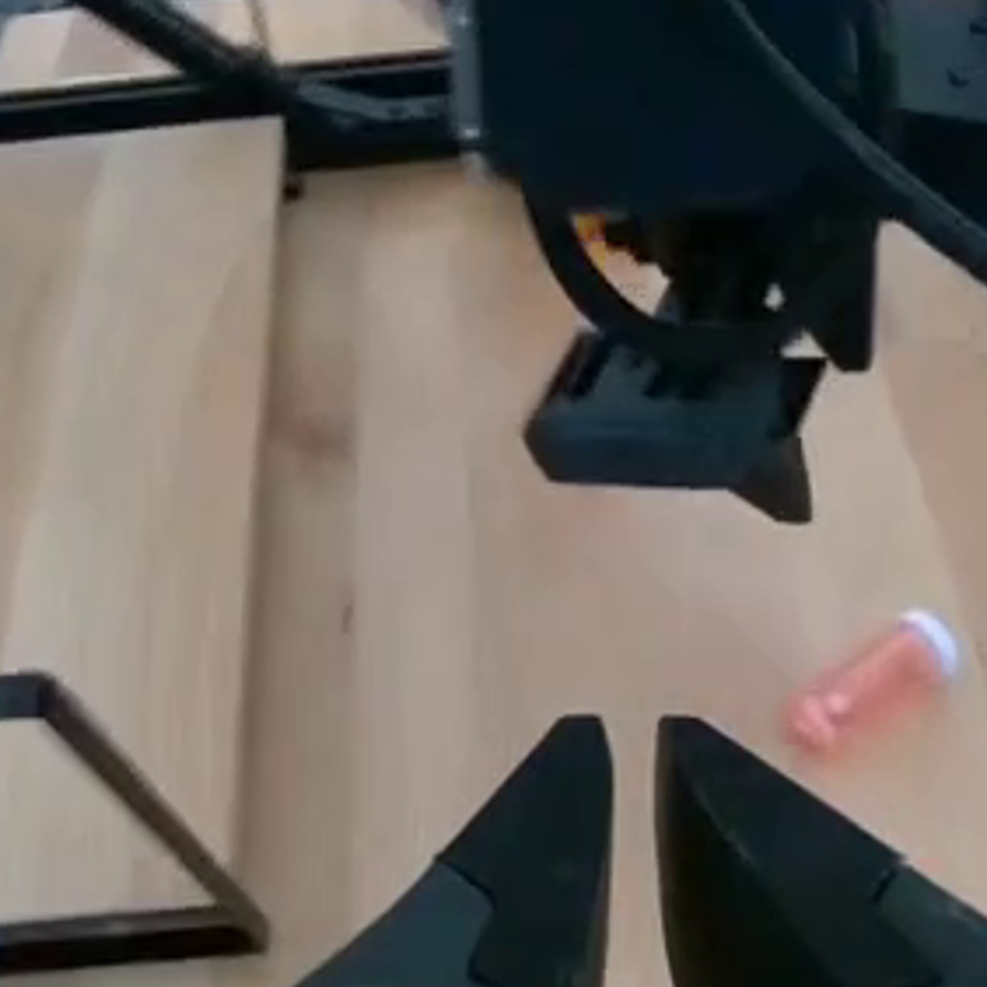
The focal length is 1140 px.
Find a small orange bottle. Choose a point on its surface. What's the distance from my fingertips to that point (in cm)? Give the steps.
Where the fingertips would meet: pixel (631, 777), depth ~ 10.9 cm
Small orange bottle: pixel (908, 663), depth ~ 42.0 cm
Forward = object depth - fingertip depth = 42.0 - 10.9 = 31.1 cm
Right of the fingertips ~ 13.3 cm
Down from the fingertips ~ 1.1 cm
Distance = sqrt(forward**2 + right**2 + down**2) = sqrt(31.1**2 + 13.3**2 + 1.1**2) = 33.8 cm
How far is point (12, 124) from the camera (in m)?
0.637
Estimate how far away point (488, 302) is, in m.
0.549
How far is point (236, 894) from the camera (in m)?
0.348
